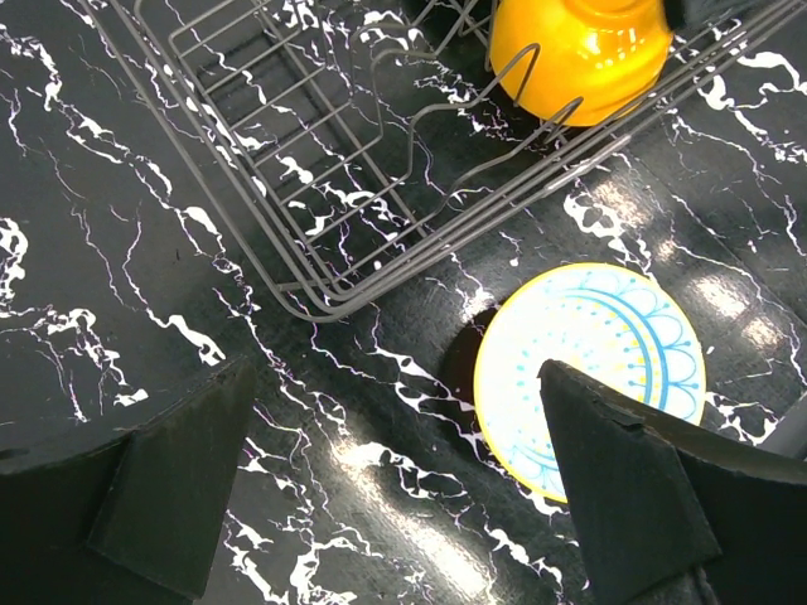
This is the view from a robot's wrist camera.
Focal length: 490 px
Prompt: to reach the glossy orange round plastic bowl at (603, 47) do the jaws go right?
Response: Yes

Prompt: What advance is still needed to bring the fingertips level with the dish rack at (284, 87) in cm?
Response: 25.1

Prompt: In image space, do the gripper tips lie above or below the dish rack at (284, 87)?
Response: Below

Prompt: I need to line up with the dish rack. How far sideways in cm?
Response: 8.3 left

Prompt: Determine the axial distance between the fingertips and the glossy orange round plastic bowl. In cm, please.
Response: 20.0

